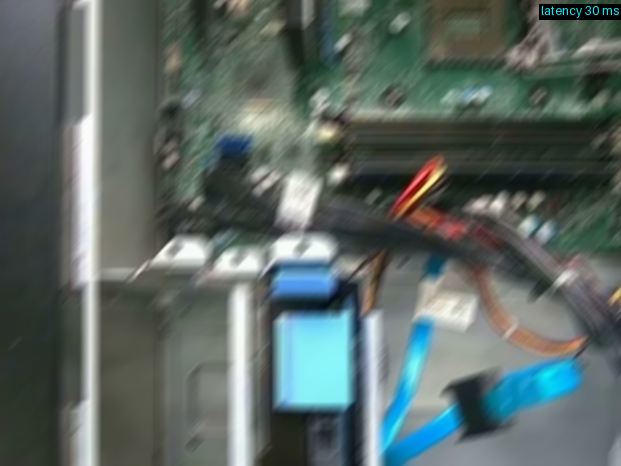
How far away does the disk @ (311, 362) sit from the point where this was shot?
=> Approximately 0.169 m
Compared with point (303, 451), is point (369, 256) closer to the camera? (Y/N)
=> N
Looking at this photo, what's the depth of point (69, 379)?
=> Approximately 0.159 m
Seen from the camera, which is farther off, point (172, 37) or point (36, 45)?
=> Point (172, 37)
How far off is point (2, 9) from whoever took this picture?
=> Approximately 0.166 m
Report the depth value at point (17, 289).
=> Approximately 0.157 m
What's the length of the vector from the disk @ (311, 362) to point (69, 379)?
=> Approximately 0.065 m
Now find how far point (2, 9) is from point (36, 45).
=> Approximately 0.013 m
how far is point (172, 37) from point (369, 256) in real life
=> Approximately 0.163 m
